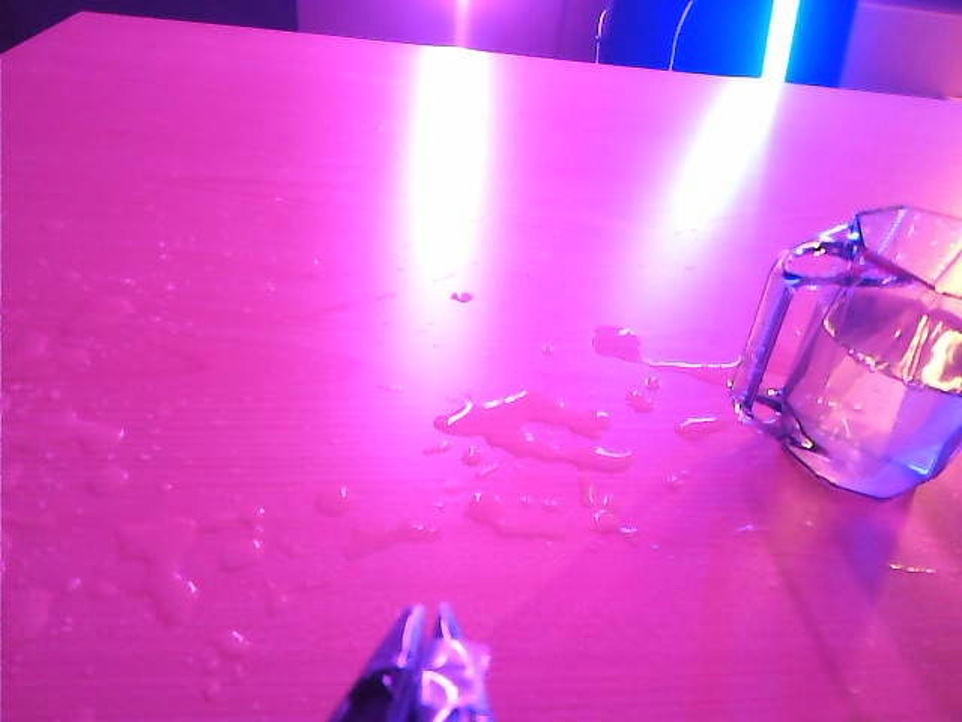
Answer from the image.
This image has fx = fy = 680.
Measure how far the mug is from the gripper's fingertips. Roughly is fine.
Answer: Roughly 23 cm
